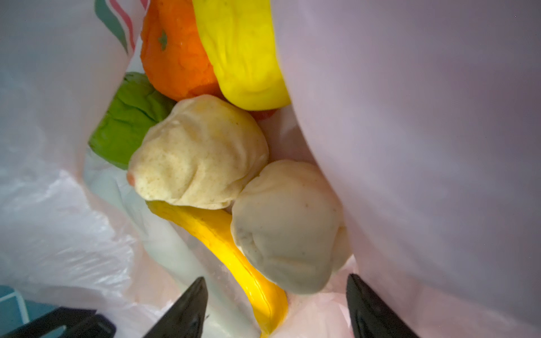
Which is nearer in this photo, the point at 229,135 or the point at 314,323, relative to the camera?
the point at 229,135

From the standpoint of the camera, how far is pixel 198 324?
8.2 centimetres

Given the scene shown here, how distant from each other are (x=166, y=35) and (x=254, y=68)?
66 millimetres

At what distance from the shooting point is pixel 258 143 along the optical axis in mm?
118

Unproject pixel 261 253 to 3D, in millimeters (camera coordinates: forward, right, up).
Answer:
(89, -6, -34)

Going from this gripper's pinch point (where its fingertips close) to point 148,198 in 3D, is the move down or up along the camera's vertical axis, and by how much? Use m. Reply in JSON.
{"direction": "up", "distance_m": 0.040}

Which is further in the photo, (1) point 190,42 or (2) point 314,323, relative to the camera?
(2) point 314,323

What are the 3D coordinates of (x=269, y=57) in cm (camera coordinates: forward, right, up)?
(7.9, -0.2, 4.6)

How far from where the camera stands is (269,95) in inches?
3.64

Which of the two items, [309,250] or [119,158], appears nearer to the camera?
[309,250]

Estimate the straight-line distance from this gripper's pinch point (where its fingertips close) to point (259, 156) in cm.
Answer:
6.6

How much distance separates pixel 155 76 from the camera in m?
0.118

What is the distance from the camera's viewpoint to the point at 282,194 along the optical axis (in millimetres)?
93

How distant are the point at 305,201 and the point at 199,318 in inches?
2.64

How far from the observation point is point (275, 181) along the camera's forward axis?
100mm

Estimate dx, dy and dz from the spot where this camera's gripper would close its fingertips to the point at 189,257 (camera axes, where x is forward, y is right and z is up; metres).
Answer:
(0.123, -0.097, -0.038)

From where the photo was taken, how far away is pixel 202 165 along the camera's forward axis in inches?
3.72

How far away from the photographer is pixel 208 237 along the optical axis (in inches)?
5.76

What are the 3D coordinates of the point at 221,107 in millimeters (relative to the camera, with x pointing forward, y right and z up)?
(106, -30, 36)

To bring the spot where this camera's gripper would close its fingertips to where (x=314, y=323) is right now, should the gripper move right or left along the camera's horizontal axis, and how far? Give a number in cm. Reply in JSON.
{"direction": "right", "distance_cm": 3.3}

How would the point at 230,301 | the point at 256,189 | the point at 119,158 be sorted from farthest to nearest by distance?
the point at 230,301 > the point at 119,158 > the point at 256,189

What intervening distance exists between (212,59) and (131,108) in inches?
3.07

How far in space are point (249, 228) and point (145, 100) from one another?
11.1 centimetres

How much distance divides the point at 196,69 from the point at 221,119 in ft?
0.109

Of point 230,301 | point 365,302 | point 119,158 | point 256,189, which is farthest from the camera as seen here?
point 230,301

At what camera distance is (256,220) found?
0.092m

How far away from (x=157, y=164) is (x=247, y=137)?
4.7cm
